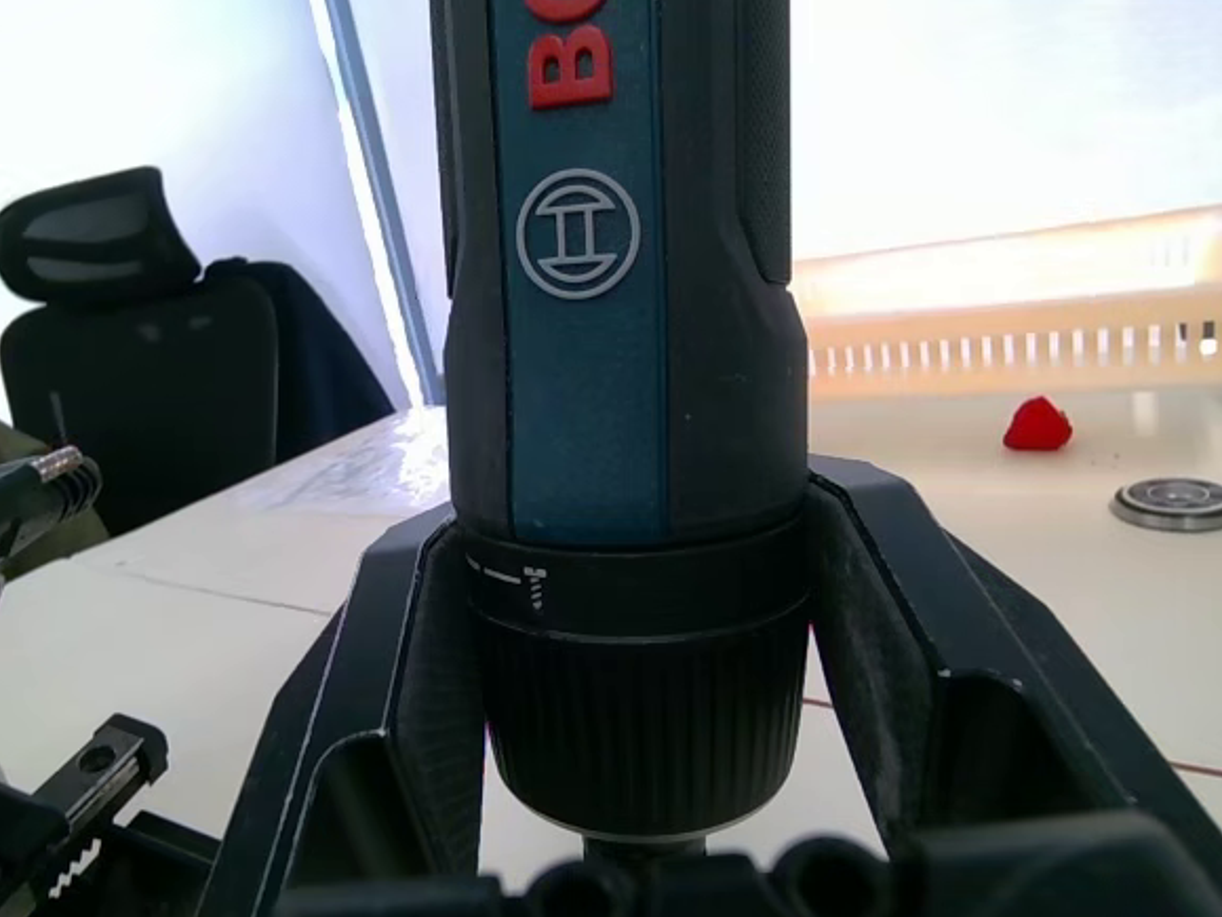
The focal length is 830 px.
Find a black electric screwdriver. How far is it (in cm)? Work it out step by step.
Position in the image: (626, 346)
Endpoints: (450, 414), (806, 399)
Size in the image = √((806 - 450)² + (414 - 399)²) = 356 px
Actual size ≈ 3.5 cm
Distance = focal length · actual size / size in the image = 830 · 3.5 / 356 = 8.2 cm
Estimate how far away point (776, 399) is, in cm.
7.8
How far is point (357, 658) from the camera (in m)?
0.069
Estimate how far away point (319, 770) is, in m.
0.061
